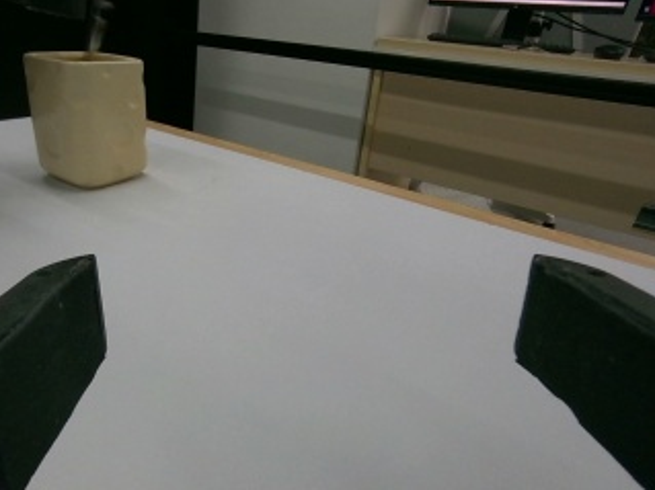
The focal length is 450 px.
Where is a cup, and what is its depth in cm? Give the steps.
Pixel: (85, 85)
Edge pixels: (33, 119), (144, 119)
Apparent size = 144 - 33 = 111 px
Real size ≈ 9.6 cm
Distance = focal length · real size / apparent size = 450 · 9.6 / 111 = 38.9 cm
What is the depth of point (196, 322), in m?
0.25
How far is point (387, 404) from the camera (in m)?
0.20
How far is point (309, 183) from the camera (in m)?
0.47
